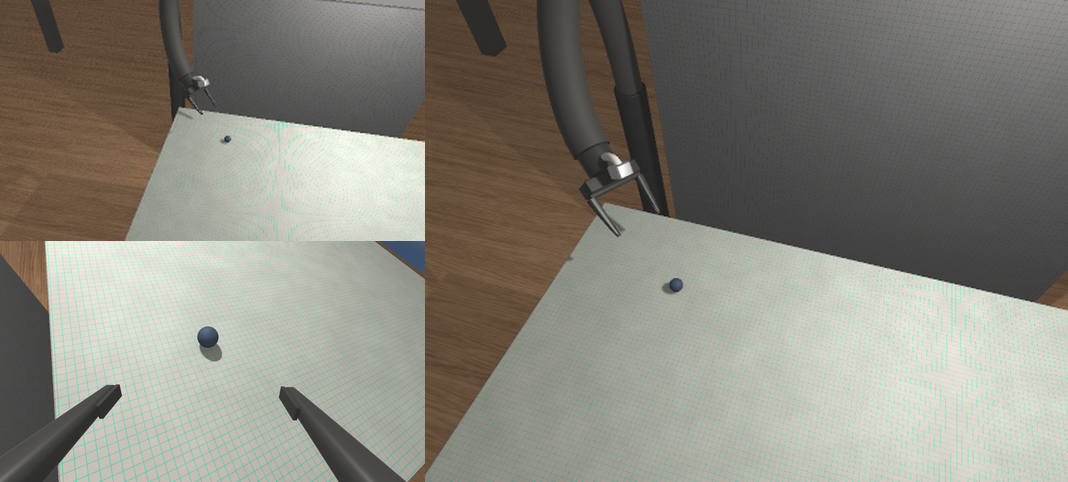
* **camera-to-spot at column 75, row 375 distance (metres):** 0.181
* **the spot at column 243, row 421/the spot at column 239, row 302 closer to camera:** spot at column 243, row 421
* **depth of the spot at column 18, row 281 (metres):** 0.828
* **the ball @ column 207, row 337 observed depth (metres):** 0.210
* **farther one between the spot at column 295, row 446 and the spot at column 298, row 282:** spot at column 298, row 282
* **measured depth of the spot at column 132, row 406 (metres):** 0.177
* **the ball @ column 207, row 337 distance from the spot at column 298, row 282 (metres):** 0.269
